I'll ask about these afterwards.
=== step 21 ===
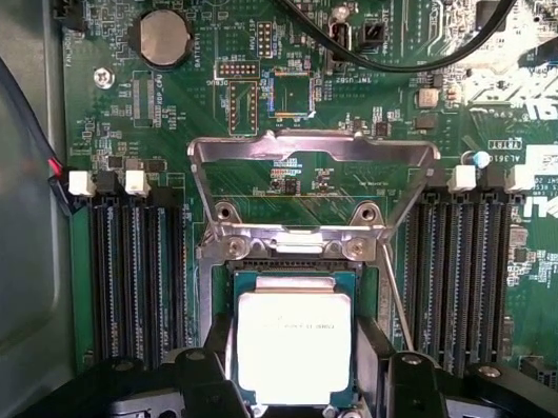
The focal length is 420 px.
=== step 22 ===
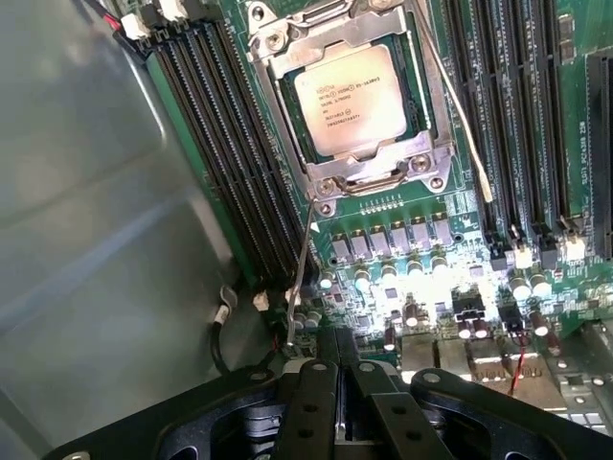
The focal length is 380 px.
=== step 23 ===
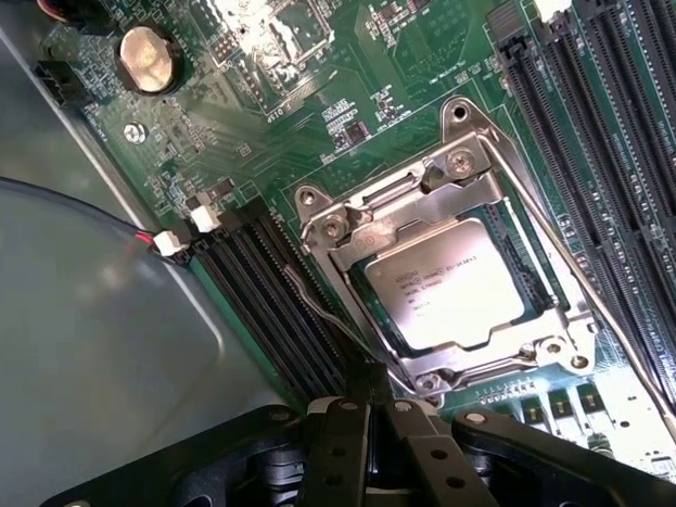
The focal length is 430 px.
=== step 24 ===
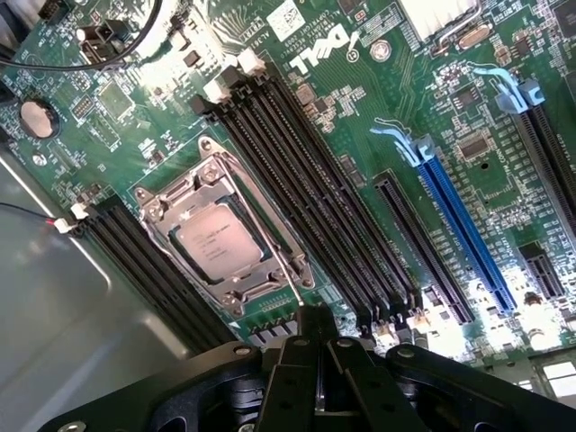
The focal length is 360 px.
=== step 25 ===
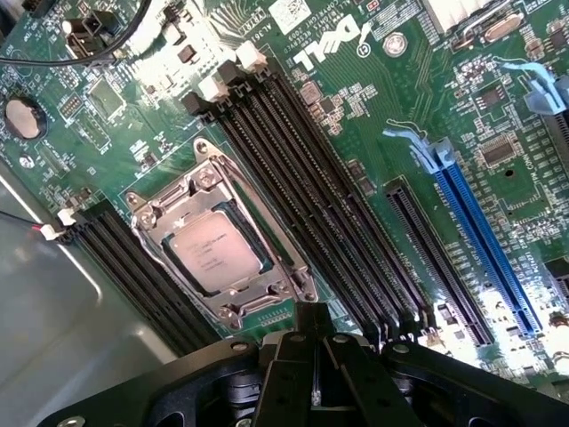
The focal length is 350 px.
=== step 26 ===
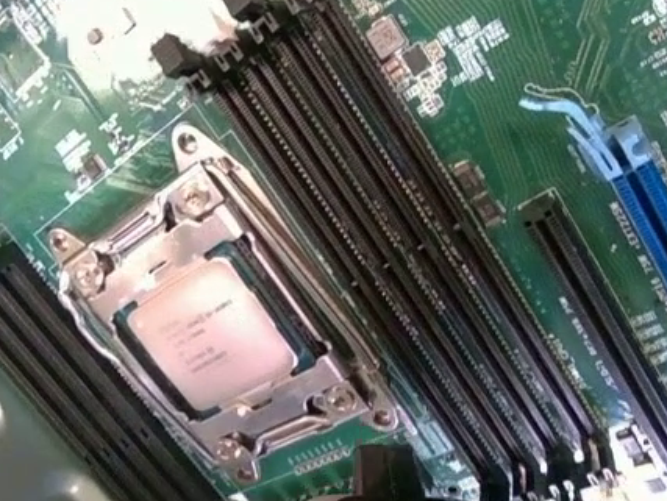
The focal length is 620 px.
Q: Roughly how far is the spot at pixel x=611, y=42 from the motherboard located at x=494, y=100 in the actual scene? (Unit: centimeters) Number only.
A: 2.6
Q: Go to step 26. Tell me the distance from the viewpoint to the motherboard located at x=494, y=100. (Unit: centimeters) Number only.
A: 14.1
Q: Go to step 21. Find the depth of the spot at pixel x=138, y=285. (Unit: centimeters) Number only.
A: 16.3
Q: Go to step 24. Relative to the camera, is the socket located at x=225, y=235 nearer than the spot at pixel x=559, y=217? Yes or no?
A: no
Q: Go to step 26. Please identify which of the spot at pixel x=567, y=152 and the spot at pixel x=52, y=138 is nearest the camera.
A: spot at pixel x=567, y=152
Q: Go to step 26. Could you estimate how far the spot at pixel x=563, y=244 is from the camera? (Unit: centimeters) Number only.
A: 13.7
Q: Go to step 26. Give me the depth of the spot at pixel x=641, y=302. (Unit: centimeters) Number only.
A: 14.8
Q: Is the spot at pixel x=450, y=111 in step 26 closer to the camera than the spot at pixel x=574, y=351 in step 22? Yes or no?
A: yes
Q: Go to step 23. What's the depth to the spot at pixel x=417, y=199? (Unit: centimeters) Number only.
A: 13.4
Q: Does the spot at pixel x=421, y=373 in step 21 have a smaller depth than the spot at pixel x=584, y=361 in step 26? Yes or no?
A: yes
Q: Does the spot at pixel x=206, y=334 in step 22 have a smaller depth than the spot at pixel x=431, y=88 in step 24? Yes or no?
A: no
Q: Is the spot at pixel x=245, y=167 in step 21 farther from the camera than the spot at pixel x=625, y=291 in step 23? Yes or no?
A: yes
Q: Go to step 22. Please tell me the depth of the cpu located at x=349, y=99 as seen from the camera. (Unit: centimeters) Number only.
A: 16.3
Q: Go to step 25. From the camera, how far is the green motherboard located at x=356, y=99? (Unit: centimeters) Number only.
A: 14.0
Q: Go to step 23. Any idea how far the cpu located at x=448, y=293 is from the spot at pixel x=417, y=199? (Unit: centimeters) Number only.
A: 3.4
